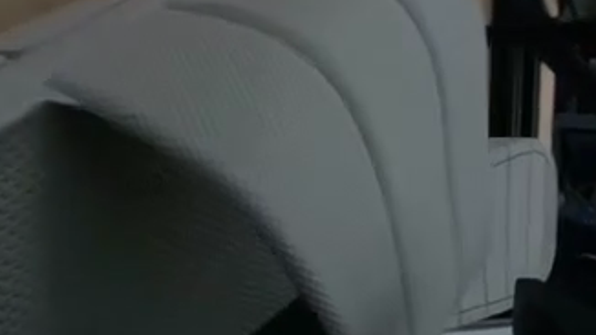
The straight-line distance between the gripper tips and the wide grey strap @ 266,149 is 46 millimetres.
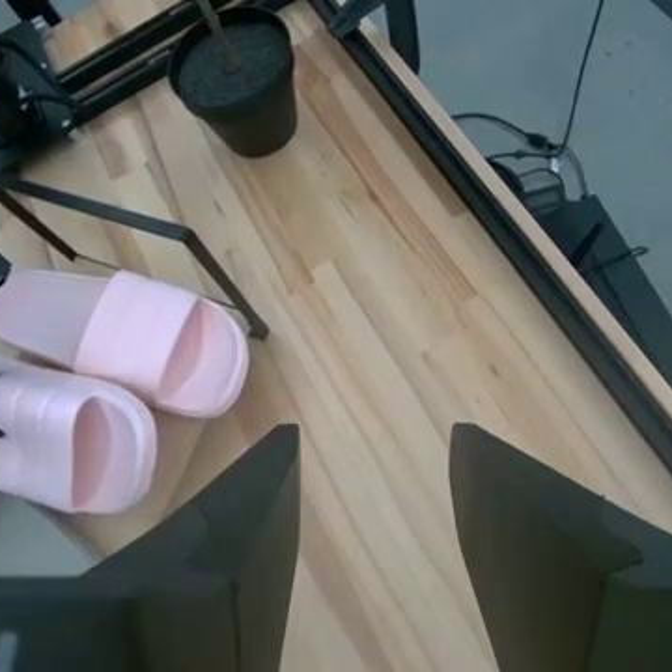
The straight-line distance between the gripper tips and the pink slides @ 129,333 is 398 millimetres.
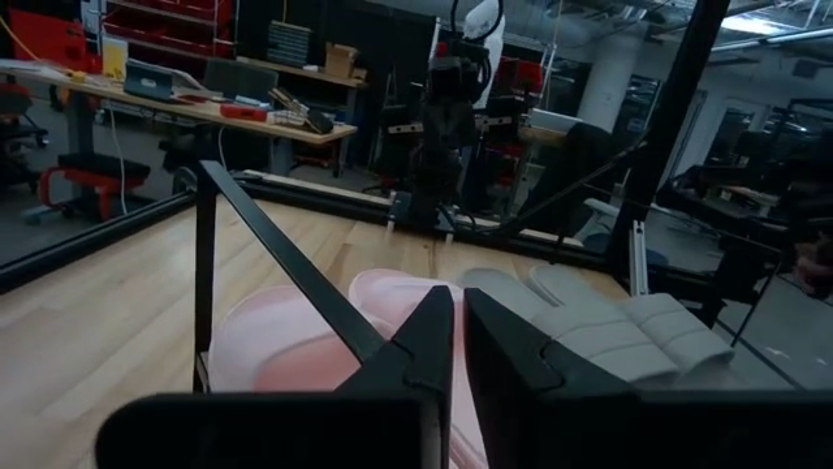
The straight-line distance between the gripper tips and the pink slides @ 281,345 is 161 millimetres.
